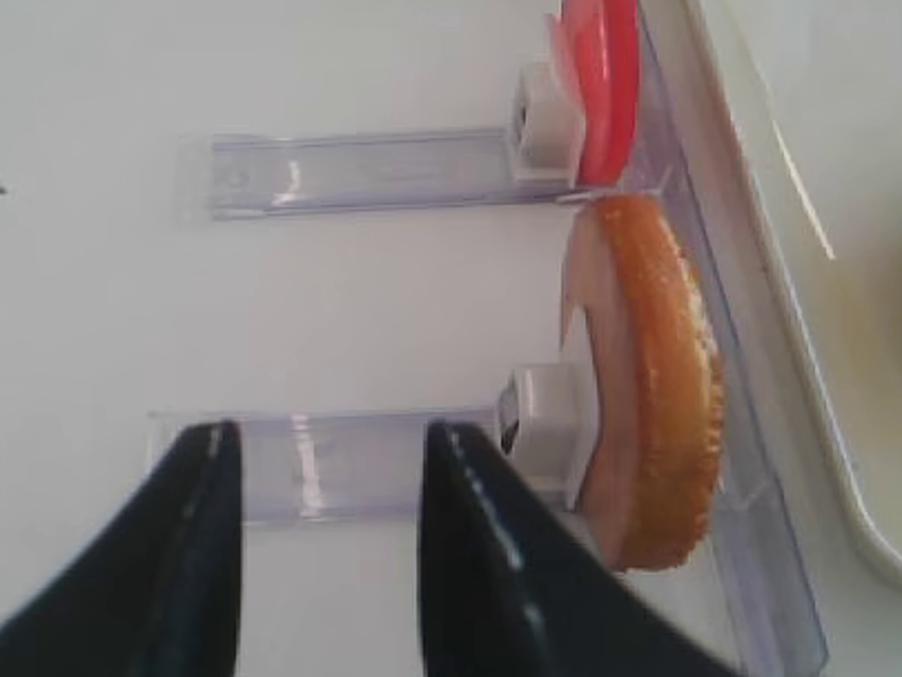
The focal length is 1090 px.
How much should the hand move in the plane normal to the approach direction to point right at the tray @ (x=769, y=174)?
right by 16.1 centimeters; down by 5.9 centimeters
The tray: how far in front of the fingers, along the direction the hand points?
26.6 centimeters
